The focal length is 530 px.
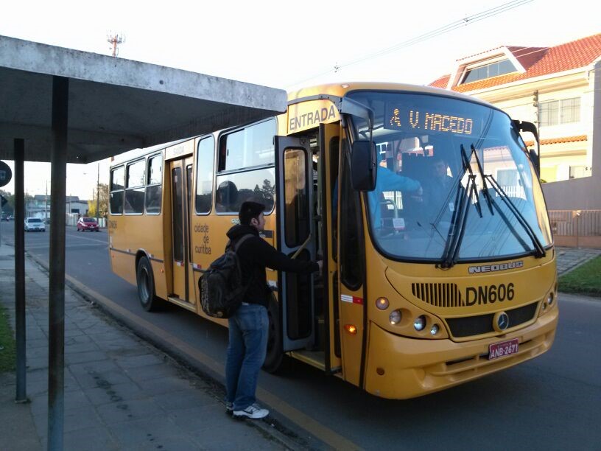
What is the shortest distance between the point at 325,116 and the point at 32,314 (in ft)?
22.7

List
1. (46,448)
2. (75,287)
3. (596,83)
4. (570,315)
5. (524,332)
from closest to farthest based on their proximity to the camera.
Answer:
1. (46,448)
2. (524,332)
3. (570,315)
4. (75,287)
5. (596,83)

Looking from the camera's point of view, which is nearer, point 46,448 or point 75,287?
point 46,448

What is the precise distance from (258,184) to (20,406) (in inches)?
123

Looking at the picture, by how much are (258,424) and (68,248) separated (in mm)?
24328

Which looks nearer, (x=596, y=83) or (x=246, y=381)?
(x=246, y=381)

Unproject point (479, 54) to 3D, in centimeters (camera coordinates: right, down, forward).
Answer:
(1018, -972, 3003)

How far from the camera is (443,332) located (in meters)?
4.16

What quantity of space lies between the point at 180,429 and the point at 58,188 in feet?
7.41

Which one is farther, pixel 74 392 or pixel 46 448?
pixel 74 392

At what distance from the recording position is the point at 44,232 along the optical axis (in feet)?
184

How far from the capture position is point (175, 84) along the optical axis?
2986 mm

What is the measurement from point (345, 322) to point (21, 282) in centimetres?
290

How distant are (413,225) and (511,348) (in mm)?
1365

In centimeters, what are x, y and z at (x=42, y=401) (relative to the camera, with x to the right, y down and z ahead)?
(-238, 162, 488)

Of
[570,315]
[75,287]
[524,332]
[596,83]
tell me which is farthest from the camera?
[596,83]

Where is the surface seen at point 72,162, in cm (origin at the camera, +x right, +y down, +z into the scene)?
(-302, -83, 701)

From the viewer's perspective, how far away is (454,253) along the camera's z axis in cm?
429

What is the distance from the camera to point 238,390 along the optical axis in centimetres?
449

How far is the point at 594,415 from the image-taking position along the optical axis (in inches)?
181

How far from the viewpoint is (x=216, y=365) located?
20.6 ft

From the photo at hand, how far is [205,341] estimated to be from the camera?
24.4ft

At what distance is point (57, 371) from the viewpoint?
10.8ft
